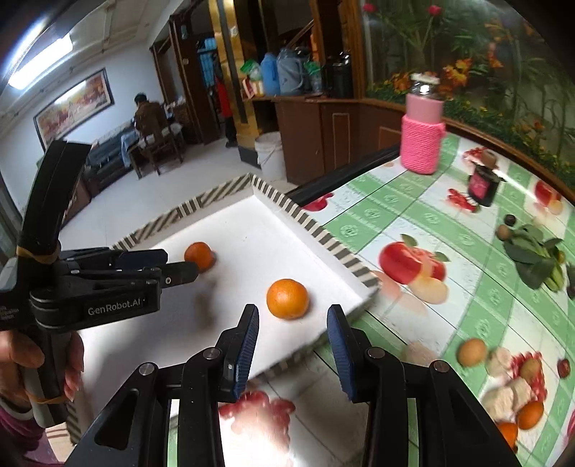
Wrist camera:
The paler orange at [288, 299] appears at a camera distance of 168 millimetres.
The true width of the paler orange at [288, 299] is 35 millimetres.
